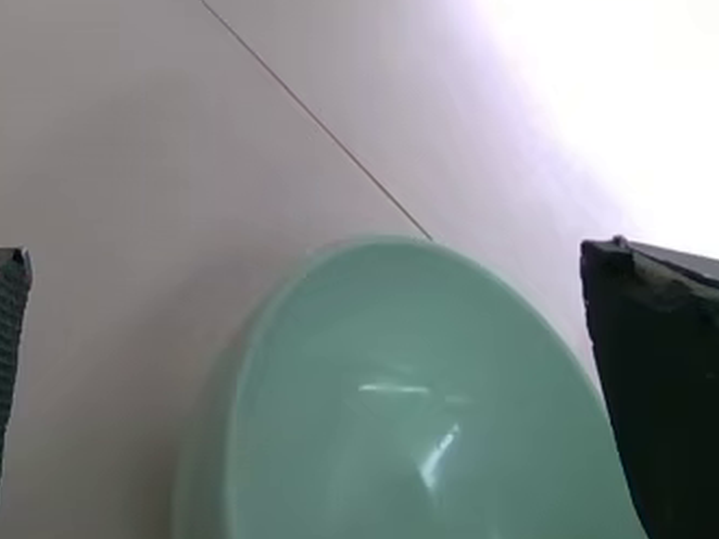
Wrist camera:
**Question:** How much greater is the camera distance to the point at column 694, row 240 than to the point at column 218, row 46? No need to be exact.
**Answer:** 21cm

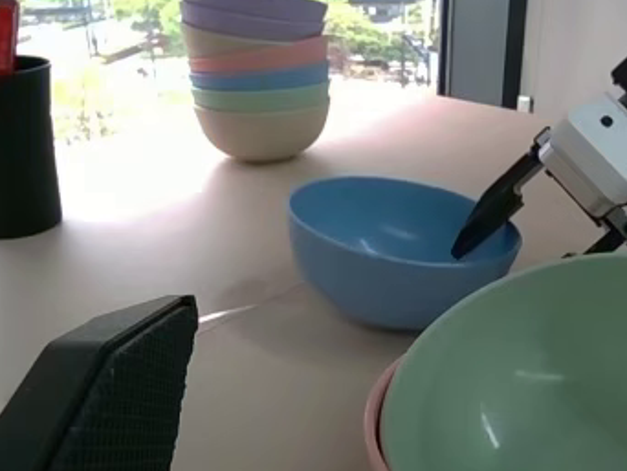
**Question:** How much greater is the camera distance to the point at column 439, row 242 than to the point at column 499, row 383? No need to be exact.
**Answer:** 16cm

